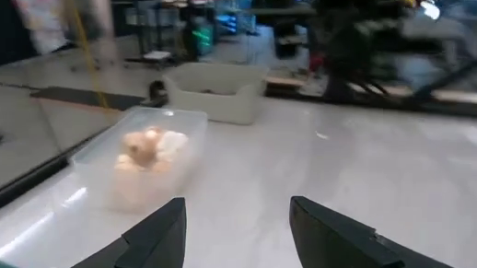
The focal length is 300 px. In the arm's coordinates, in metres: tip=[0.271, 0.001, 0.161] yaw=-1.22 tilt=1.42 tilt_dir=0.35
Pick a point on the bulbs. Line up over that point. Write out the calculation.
Bulbs: pixel (154, 145)
Going straight down, the gripper lands: below the image
Error right in the image ~ -0.090 m
Error up in the image ~ 0.313 m
Image right, in the arm's axes = (cos(yaw), sin(yaw)) = (cos(-1.22), sin(-1.22)) = (0.344, -0.939)
Image up, in the arm's axes = (-sin(yaw), cos(yaw)) = (0.939, 0.344)
Move = error right * image right + error up * image up = -0.090 * (0.344, -0.939) + 0.313 * (0.939, 0.344) = (0.263, 0.192) m
Target = tip + move = (0.271, 0.001) + (0.263, 0.192) = (0.534, 0.193) m
Distance to move = sqrt(0.263**2 + 0.192**2) = 0.326 m
Already lined up (within 0.02 m)? 0.326 >= 0.02, so no
